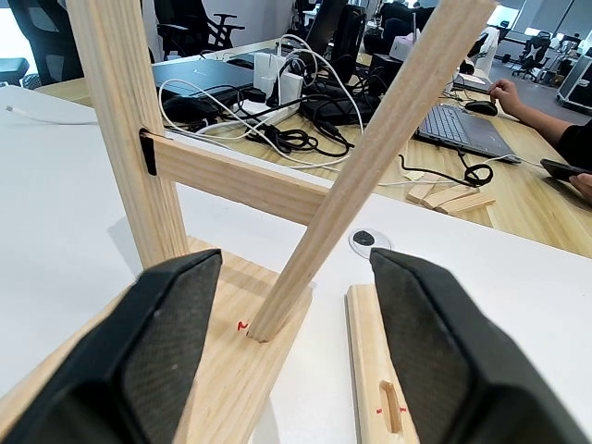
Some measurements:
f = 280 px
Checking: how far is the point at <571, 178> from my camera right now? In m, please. around 0.565 m
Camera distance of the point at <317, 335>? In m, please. around 0.249 m
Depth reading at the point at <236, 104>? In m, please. around 0.599 m
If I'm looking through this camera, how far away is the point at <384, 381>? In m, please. around 0.208 m
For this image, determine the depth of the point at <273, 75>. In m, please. around 0.618 m
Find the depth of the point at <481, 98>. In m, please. around 1.184 m
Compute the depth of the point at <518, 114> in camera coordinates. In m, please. around 0.956 m
